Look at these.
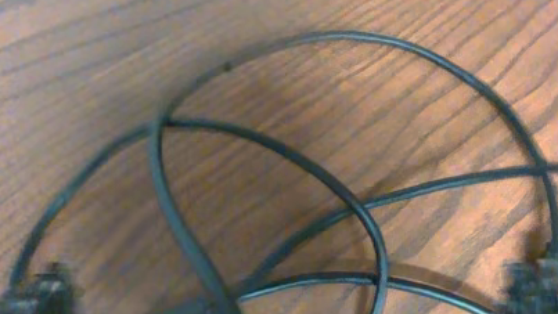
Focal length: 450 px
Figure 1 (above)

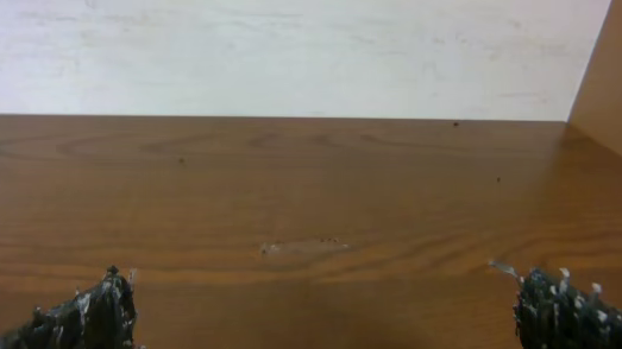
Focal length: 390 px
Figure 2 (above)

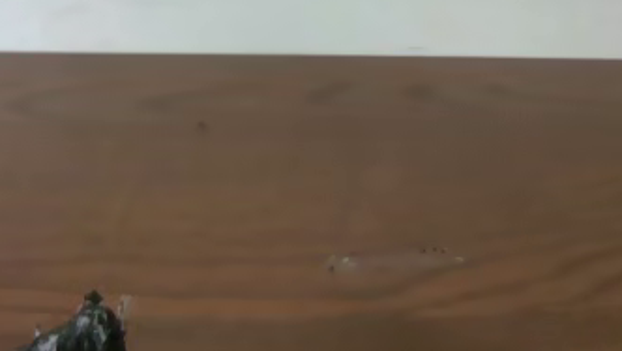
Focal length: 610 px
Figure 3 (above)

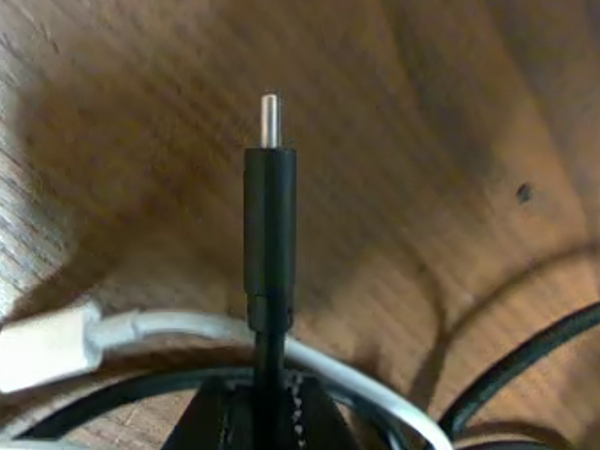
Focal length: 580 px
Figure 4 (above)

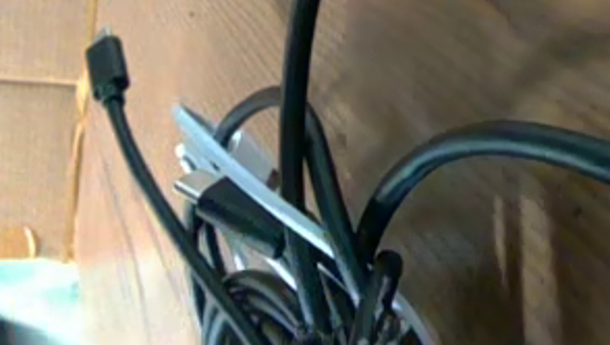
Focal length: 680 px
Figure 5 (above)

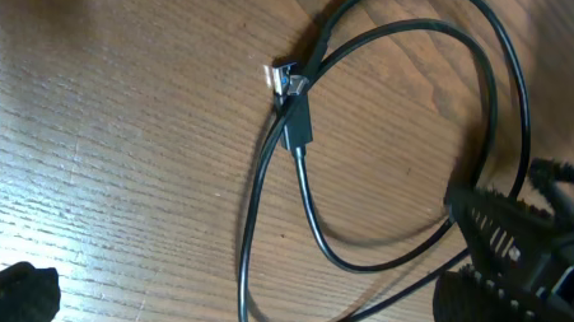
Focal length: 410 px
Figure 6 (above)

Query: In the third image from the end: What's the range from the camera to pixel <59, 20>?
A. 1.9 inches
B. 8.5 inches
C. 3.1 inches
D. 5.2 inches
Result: C
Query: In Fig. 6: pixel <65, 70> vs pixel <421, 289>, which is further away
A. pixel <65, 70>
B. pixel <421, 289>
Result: B
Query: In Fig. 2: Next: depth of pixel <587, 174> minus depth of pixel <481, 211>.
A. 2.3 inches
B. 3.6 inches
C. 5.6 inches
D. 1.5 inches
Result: B
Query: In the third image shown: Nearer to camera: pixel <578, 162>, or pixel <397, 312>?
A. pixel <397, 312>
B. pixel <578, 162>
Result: A
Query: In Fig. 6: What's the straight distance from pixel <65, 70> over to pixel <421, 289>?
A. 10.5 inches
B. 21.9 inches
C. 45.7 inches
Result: A
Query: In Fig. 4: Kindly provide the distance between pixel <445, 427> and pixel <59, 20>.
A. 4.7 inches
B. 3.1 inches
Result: A
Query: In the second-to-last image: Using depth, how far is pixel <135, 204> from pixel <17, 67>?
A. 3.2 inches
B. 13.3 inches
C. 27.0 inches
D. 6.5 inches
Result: B
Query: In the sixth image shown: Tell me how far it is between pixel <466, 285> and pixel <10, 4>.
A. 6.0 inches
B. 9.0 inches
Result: A
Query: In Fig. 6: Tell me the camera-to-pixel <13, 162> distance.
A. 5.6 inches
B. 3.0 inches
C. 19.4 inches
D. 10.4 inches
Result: A
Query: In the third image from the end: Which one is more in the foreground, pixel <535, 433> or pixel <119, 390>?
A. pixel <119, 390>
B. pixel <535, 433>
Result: A
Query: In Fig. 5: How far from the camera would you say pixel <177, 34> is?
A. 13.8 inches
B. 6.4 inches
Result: A
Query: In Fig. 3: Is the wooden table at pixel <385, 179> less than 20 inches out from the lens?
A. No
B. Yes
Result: B
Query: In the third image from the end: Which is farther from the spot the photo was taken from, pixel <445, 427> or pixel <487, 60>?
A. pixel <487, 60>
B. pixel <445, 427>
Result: B
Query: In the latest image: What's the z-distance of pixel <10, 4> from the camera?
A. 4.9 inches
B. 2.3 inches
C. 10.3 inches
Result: A
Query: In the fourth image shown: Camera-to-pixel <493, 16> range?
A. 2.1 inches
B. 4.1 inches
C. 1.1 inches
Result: B
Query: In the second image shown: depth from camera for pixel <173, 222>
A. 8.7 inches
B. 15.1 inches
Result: B
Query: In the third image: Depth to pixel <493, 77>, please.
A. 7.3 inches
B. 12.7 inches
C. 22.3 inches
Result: C
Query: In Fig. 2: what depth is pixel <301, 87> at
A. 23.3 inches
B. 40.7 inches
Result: A
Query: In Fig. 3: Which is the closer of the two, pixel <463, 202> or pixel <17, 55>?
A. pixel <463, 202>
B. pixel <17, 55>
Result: A
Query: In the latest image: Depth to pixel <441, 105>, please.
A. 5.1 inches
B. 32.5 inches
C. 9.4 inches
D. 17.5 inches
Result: C
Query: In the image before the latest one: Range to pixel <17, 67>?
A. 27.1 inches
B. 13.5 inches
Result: A
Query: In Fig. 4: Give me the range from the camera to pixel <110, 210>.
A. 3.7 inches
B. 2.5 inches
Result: A
